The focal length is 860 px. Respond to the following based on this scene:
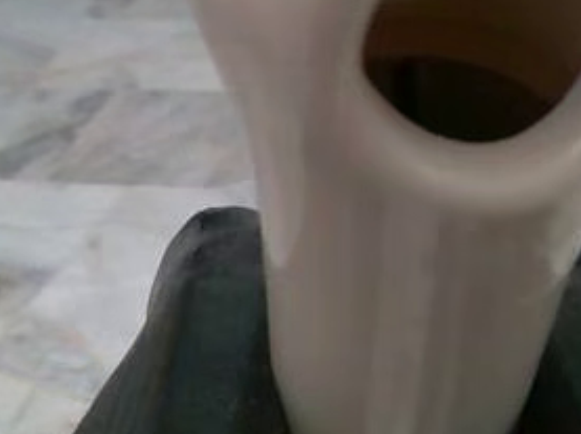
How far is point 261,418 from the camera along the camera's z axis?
0.06 m

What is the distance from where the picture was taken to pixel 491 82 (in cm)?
6.3

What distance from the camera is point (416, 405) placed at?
0.06 metres

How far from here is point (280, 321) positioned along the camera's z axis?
0.06m

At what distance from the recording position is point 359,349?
5.9 centimetres

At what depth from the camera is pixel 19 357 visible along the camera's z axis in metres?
1.08

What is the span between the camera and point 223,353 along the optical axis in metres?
0.07

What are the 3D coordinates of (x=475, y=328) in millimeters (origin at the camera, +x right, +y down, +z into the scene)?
(12, 7, 58)

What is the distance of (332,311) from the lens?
58 mm

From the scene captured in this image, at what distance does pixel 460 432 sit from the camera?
0.211ft
